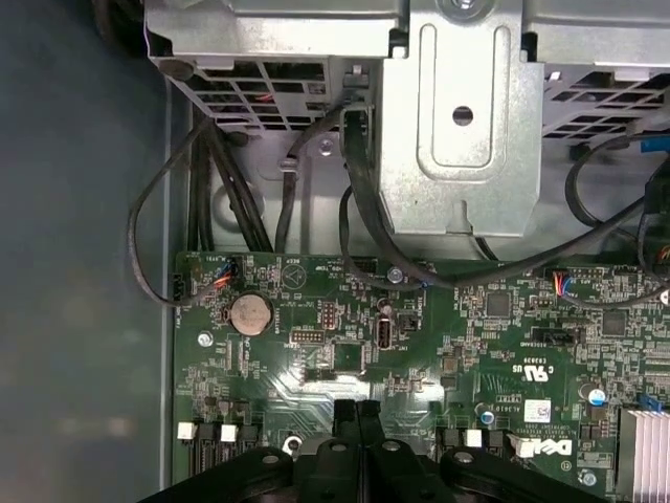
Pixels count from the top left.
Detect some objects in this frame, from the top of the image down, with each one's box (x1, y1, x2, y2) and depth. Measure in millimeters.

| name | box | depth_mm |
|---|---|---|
| black cable | [274, 107, 342, 254] | 180 |
| black cable | [344, 118, 644, 288] | 136 |
| black cable | [207, 127, 272, 253] | 210 |
| black cable | [564, 133, 670, 243] | 192 |
| black cable | [194, 136, 215, 252] | 221 |
| silver screw | [318, 138, 334, 157] | 216 |
| black cable | [210, 148, 262, 252] | 217 |
| black cable | [474, 237, 498, 261] | 210 |
| green circuit board | [173, 253, 670, 498] | 209 |
| silver screw | [386, 266, 404, 284] | 206 |
| silver screw | [197, 331, 214, 347] | 208 |
| blue connector | [639, 394, 663, 412] | 201 |
| silver heat sink | [617, 411, 670, 503] | 198 |
| silver screw | [454, 452, 474, 464] | 106 |
| silver screw | [581, 472, 597, 487] | 206 |

